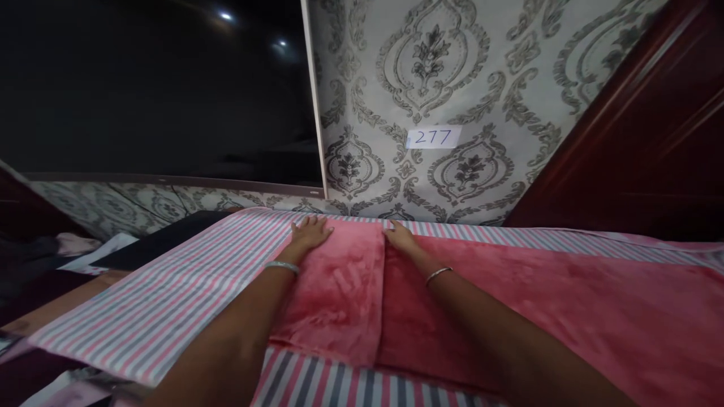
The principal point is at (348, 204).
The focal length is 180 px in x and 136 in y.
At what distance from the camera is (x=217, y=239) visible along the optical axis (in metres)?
0.561

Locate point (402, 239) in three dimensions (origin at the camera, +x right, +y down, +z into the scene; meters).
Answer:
(0.119, 0.104, 0.403)

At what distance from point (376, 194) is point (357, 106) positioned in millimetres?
338

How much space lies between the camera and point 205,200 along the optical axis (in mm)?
813

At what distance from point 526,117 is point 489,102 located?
102mm

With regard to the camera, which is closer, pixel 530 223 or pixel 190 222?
pixel 530 223

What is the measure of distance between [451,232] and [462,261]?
0.159 m

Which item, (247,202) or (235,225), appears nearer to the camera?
(235,225)

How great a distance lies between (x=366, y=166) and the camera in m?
0.569

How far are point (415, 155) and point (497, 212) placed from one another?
389 millimetres

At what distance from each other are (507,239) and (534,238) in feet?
0.292

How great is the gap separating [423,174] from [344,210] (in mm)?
326

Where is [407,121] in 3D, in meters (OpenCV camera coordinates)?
(0.152, -0.279, 0.468)

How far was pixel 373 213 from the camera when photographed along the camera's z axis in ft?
2.259

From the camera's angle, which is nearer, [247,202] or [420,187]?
[420,187]

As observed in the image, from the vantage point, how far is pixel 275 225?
0.619m

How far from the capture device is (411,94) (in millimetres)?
431

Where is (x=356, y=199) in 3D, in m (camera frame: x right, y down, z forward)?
(0.027, -0.018, 0.660)

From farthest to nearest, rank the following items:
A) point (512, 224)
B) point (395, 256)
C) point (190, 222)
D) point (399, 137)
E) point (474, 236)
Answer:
point (190, 222)
point (512, 224)
point (474, 236)
point (399, 137)
point (395, 256)

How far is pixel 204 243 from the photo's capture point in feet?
1.802

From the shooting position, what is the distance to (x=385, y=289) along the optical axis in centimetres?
37.0

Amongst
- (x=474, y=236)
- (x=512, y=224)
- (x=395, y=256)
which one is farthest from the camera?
(x=512, y=224)

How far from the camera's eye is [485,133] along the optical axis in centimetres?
46.0
